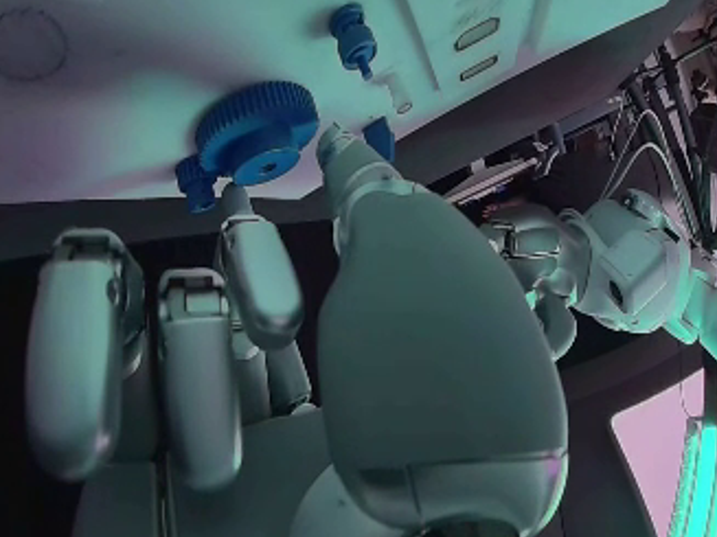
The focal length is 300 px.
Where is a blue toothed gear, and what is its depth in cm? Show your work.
Pixel: (257, 132)
Endpoints: (199, 153), (316, 114)
Size in the image = √((316 − 199)² + (153 − 114)²) = 123 px
Physical size ≈ 5.3 cm
Distance = focal length × physical size / size in the image = 300 × 5.3 / 123 = 12.9 cm
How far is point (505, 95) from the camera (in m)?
0.232
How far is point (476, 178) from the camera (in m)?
1.380
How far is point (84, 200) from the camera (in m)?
0.131
